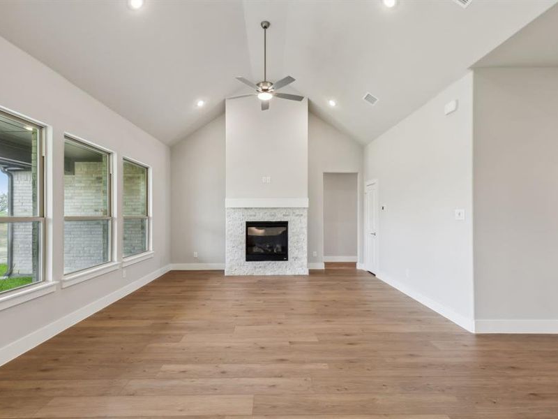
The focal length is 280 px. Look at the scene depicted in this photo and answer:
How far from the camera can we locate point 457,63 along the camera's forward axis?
3.02 meters

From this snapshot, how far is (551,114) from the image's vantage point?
305 centimetres

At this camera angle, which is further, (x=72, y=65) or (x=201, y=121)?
(x=201, y=121)

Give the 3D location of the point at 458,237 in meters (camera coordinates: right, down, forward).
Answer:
(2.04, 0.32, 3.26)

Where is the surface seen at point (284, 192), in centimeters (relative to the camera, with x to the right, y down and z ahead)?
(11, -36, 590)

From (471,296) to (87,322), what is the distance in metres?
4.28

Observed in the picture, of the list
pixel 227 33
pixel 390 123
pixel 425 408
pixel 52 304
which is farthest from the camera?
pixel 390 123

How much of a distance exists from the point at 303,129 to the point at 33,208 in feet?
15.5

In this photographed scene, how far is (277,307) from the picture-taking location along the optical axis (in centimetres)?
378

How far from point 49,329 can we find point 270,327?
2.26m

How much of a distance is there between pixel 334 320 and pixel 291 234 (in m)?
2.72

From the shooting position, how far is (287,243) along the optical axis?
232 inches

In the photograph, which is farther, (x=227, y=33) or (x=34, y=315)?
(x=227, y=33)

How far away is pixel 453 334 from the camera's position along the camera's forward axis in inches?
118

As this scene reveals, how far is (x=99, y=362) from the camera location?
230 cm

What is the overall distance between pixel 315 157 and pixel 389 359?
4.82 m

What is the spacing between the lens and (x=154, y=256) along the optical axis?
543 centimetres

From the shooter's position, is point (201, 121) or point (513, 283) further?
point (201, 121)

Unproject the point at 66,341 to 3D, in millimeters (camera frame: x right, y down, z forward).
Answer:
(-2100, 1298, 2658)

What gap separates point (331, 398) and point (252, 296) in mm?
2521

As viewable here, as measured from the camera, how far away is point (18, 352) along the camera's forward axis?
2339 mm

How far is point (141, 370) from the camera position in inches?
86.2

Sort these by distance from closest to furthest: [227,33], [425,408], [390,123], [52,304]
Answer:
1. [425,408]
2. [52,304]
3. [227,33]
4. [390,123]
